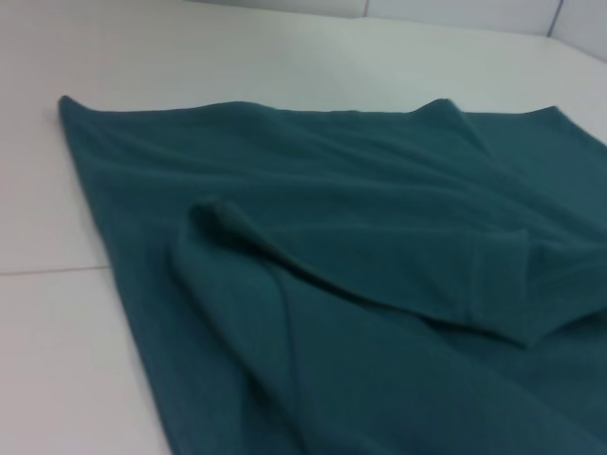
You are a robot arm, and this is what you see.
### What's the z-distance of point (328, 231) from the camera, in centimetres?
37 centimetres

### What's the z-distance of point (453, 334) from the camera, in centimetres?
31 centimetres

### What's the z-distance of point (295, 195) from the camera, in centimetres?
40 centimetres

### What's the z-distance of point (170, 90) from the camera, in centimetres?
53 centimetres

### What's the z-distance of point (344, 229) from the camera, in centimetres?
37 centimetres

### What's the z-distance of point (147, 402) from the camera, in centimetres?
24 centimetres

